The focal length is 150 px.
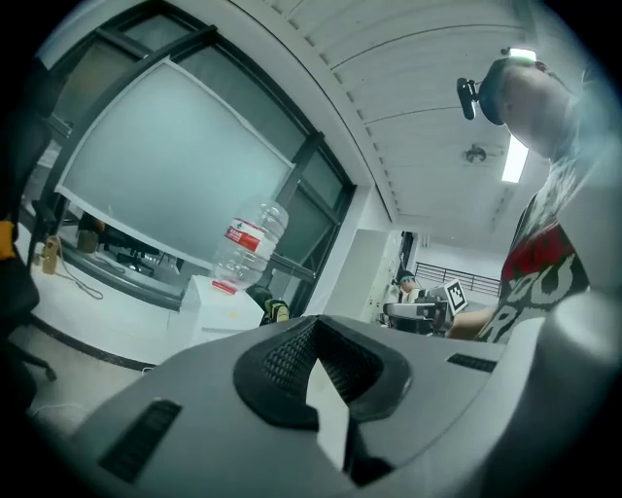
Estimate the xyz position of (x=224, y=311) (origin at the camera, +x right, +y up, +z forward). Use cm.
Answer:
(-35.3, -25.3, 50.3)

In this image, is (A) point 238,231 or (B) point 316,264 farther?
(B) point 316,264

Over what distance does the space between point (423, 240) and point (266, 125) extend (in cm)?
804.4

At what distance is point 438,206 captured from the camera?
2.015 metres

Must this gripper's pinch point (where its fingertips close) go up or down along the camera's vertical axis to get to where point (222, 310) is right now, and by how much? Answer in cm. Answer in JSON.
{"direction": "down", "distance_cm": 19.3}

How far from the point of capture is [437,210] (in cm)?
210.0

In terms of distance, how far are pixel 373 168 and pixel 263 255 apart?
1.975 m

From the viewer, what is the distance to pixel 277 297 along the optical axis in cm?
183.9

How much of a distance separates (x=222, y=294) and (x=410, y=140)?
2290 mm

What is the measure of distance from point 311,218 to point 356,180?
0.965m

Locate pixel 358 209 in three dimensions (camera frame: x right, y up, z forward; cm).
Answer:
(61.9, 53.2, 196.4)

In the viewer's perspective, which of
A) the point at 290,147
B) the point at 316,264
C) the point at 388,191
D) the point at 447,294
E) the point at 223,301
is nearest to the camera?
the point at 447,294

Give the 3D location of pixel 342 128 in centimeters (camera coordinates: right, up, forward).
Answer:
(32.3, 132.7, 136.4)

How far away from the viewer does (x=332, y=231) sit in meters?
1.980

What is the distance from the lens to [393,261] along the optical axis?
5.763 feet

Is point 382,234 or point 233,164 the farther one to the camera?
point 382,234

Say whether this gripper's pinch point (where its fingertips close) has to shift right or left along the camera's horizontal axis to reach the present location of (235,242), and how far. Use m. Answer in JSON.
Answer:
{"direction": "left", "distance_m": 0.336}

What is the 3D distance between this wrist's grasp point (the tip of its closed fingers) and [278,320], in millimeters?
1312

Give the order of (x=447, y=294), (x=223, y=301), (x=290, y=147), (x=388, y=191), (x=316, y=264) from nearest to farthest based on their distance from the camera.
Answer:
1. (x=447, y=294)
2. (x=223, y=301)
3. (x=290, y=147)
4. (x=316, y=264)
5. (x=388, y=191)

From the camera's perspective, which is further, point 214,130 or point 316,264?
point 316,264

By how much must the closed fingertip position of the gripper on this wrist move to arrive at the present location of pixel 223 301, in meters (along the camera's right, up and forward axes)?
(-0.371, -0.161, 0.409)

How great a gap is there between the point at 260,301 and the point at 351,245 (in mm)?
1229

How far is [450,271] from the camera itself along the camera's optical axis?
555.8 centimetres

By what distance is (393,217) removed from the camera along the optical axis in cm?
269.8

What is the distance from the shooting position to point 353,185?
2.184 meters

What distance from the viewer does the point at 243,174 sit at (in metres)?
1.131

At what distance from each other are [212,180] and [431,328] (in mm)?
1447
